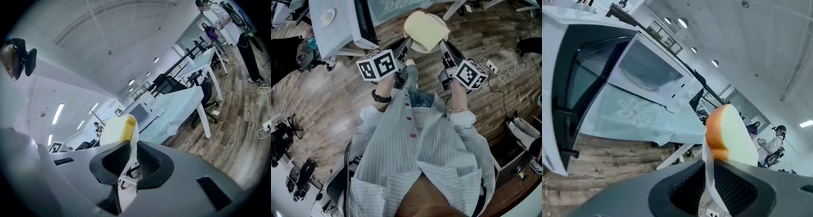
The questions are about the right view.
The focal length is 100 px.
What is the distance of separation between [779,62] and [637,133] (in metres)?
4.396

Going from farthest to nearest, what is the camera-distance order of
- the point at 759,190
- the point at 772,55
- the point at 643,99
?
the point at 772,55
the point at 643,99
the point at 759,190

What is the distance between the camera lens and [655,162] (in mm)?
1084

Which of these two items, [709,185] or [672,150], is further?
[672,150]

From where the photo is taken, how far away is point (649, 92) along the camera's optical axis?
0.518m

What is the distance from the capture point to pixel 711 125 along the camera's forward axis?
4.10 inches

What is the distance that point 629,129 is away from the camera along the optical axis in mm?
373

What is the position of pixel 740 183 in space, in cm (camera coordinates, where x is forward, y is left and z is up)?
(5.2, -4.4, -5.8)

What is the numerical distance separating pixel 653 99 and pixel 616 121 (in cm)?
25.1

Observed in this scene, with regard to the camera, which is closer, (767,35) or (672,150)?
(672,150)

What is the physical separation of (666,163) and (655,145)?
373 millimetres

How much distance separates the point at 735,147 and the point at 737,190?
53 mm

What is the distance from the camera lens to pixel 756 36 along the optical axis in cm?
221.8

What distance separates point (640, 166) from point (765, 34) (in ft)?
14.013

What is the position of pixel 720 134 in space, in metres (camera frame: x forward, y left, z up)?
(0.097, -0.045, -0.029)

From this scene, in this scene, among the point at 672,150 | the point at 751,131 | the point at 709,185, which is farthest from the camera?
the point at 751,131

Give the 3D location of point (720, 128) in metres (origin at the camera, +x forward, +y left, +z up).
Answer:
(0.098, -0.045, -0.022)

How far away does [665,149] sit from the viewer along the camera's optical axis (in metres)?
1.321

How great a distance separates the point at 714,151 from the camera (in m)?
0.100

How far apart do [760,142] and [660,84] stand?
2.201 metres

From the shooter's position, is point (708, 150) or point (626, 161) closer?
point (708, 150)

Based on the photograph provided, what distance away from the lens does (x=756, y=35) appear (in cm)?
218.0

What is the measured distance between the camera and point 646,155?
1092 millimetres
